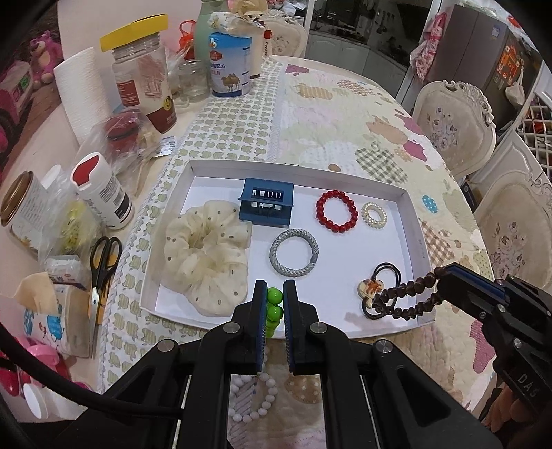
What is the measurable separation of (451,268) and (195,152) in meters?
0.38

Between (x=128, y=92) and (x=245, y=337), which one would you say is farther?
(x=128, y=92)

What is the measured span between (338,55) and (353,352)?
11.581ft

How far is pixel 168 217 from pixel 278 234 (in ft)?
0.46

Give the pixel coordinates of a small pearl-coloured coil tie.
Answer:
(374, 215)

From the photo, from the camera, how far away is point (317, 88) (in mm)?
518

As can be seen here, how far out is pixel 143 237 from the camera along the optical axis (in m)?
0.24

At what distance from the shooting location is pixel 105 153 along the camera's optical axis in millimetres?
239

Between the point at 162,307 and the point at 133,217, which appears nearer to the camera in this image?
the point at 162,307

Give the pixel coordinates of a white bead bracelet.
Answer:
(256, 401)

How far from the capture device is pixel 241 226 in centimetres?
23.2

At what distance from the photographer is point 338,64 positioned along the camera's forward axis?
92.52 inches

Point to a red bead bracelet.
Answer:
[336,211]

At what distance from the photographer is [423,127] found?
2.406 feet

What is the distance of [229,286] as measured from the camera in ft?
0.66

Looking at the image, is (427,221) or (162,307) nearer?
(162,307)

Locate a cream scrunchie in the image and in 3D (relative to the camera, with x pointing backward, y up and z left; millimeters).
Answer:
[207, 255], at (-211, -24, 71)

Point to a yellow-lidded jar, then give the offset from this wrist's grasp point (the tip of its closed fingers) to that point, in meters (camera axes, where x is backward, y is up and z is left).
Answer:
[143, 75], offset (-0.107, 0.306, 0.230)

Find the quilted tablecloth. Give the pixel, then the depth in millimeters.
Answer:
(344, 114), 449 millimeters

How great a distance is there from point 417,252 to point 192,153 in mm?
390

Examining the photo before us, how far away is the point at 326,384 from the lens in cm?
5.3

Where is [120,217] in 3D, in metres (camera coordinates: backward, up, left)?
(-0.233, 0.020, 0.213)

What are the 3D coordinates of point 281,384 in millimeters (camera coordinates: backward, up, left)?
(-180, -159, -6)
